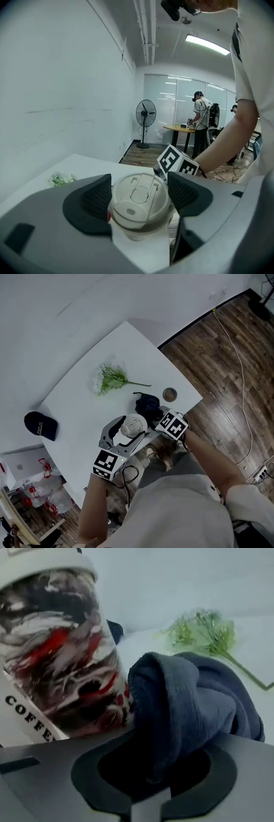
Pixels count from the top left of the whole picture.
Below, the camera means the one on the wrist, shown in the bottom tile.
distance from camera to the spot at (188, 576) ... 15.2 in
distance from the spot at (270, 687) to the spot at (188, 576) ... 20.3 in
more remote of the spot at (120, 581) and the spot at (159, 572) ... the spot at (120, 581)
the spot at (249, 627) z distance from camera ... 10.3 in
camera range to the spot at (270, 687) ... 5.3 in
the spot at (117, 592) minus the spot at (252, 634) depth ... 16.9 in
